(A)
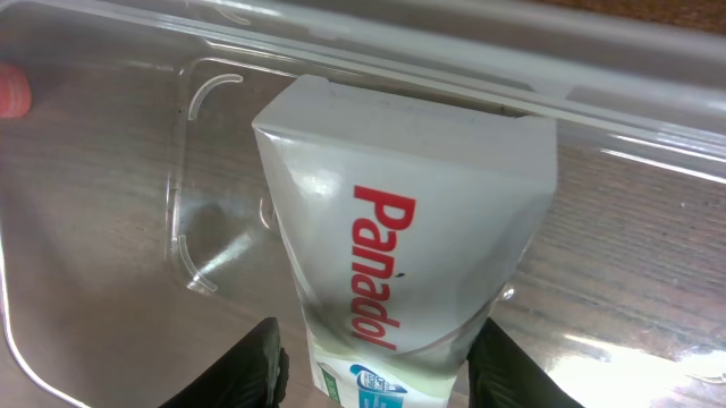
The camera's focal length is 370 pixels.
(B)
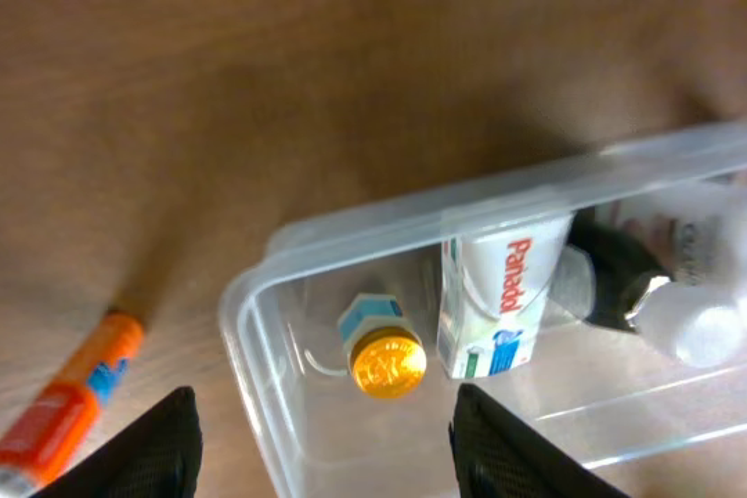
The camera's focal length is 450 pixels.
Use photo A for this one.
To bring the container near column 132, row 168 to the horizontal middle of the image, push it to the right.
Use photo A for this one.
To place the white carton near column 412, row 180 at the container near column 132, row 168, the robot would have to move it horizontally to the left in the image.
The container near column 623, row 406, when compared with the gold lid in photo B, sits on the right.
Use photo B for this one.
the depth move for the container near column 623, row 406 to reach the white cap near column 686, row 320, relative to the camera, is closer
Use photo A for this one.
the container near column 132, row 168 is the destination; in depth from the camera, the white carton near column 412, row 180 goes farther
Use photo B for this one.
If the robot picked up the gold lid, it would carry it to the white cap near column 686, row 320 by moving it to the right in the frame.
